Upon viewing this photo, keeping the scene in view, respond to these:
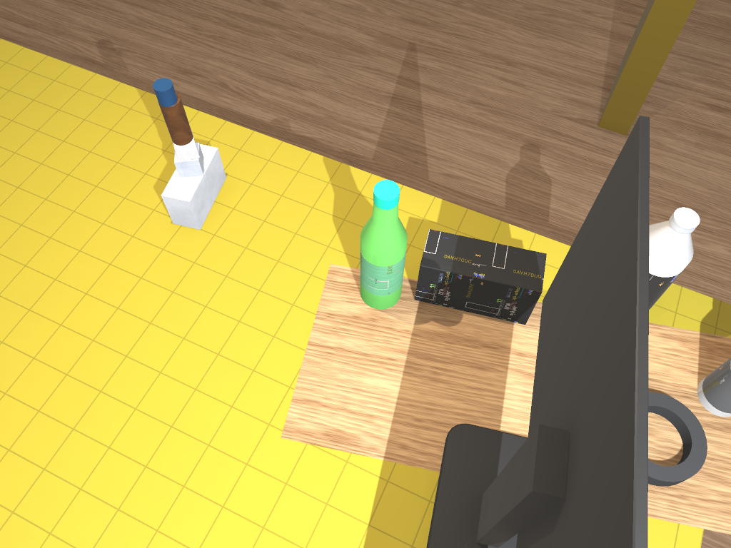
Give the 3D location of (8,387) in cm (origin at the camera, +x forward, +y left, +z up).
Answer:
(81.7, 47.2, -15.0)

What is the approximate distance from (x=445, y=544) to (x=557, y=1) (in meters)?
2.31

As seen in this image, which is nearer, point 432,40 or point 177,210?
point 177,210

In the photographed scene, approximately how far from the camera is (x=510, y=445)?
0.77 meters

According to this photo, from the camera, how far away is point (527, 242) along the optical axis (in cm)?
94.5

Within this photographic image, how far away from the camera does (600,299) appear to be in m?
0.51

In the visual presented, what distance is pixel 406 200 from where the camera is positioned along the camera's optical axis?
0.99m

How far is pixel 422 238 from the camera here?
0.95m

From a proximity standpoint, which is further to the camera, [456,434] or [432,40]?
[432,40]

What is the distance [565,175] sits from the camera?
197.2 centimetres

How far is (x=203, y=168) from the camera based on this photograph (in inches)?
36.33

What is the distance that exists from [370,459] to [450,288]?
0.25 metres

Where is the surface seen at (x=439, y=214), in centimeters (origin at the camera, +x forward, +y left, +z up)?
(97.2, -11.6, 9.4)

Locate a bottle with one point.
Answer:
[382,249]

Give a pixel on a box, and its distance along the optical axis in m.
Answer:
(480, 277), 0.803 m

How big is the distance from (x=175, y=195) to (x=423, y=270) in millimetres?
377

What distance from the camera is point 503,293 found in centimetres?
81.7

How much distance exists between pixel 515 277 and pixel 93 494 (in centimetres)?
58.8

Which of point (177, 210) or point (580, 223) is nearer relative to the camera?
point (177, 210)
